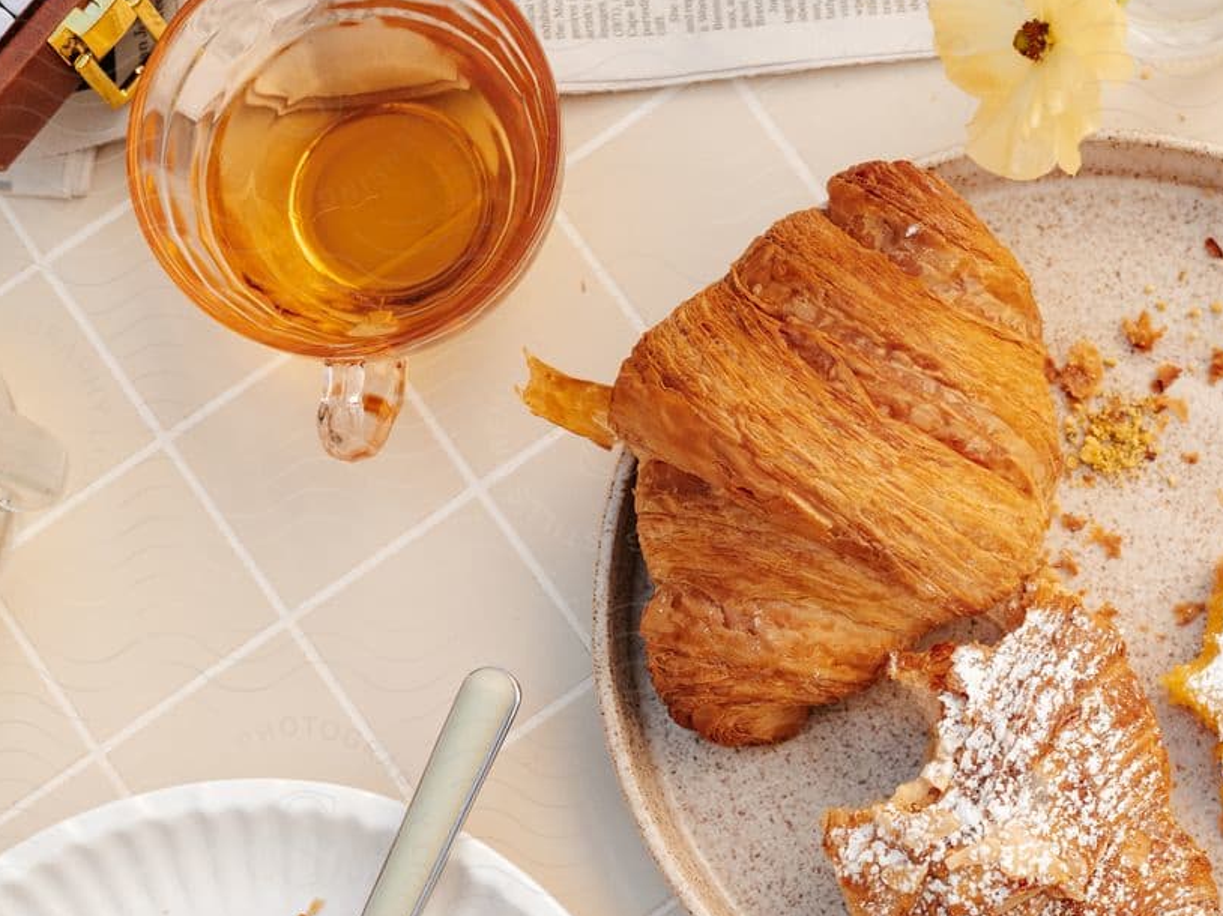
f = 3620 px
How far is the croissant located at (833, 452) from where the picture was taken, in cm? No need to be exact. Its depth is about 69 centimetres.
